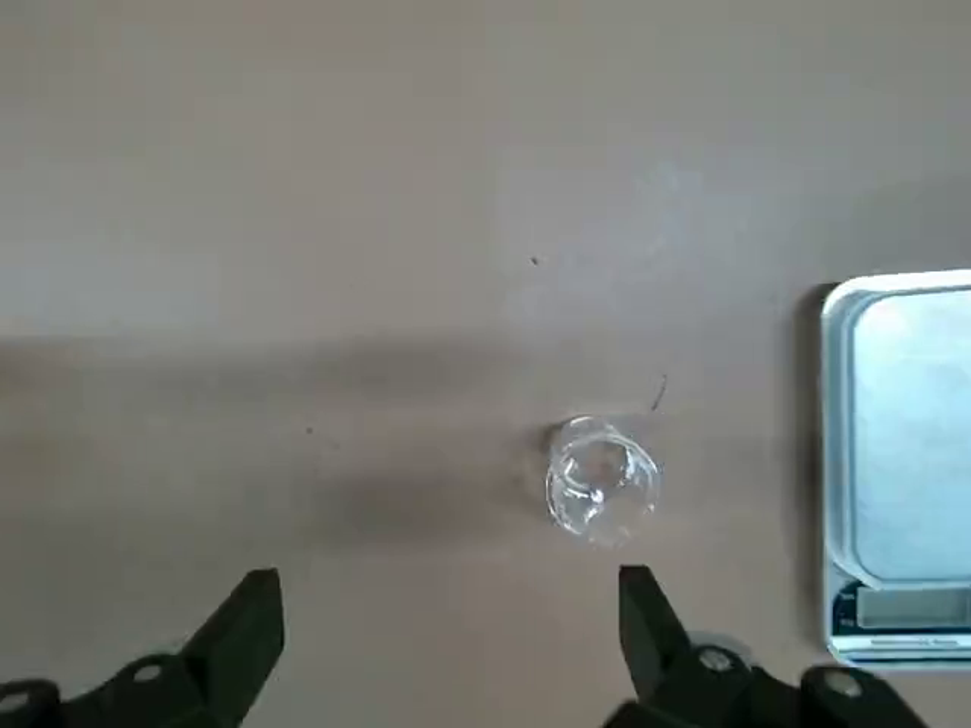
> Relative to the gripper, how far over to the left or right is the white electronic scale @ <908, 455>?
20.9cm right
> Relative to the gripper, how far over to the left or right is the measuring cup @ <601, 481>?
7.0cm right
> In this picture, how far from the camera is the measuring cup @ <601, 481>?
32.0cm
> depth of the white electronic scale @ <908, 455>
27.9cm
